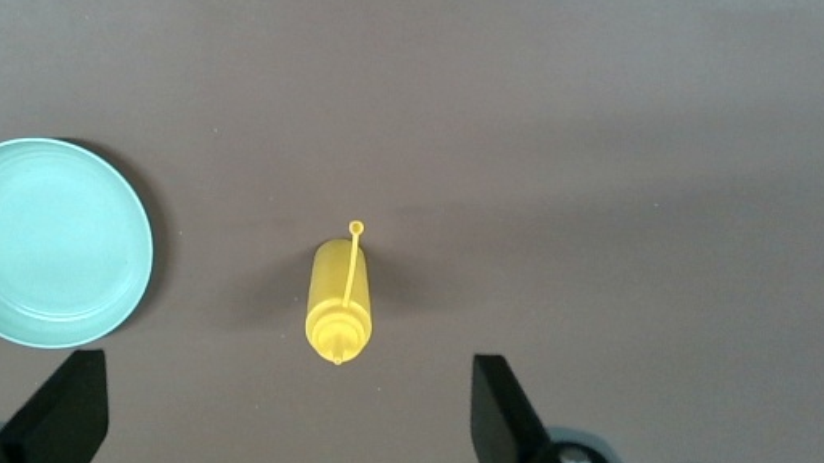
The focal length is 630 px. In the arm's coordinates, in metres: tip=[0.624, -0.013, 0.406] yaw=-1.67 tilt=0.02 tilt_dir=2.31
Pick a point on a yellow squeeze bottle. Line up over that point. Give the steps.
Yellow squeeze bottle: at (338, 307)
Where the gripper would land: (325, 148)
Gap right in the picture: about 0.011 m
Gap up in the picture: about -0.097 m
Picture right, in the arm's axes = (cos(yaw), sin(yaw)) = (cos(-1.67), sin(-1.67)) = (-0.099, -0.995)
Picture up, in the arm's axes = (-sin(yaw), cos(yaw)) = (0.995, -0.099)
Move = gap right * picture right + gap up * picture up = 0.011 * (-0.099, -0.995) + (-0.097) * (0.995, -0.099) = (-0.098, -0.001) m
New position = tip + move = (0.624, -0.013) + (-0.098, -0.001) = (0.526, -0.014) m
Length of the move = sqrt((-0.098)^2 + (-0.001)^2) = 0.098 m
Lined up before the move (within 0.02 m)? 0.098 >= 0.02, so no
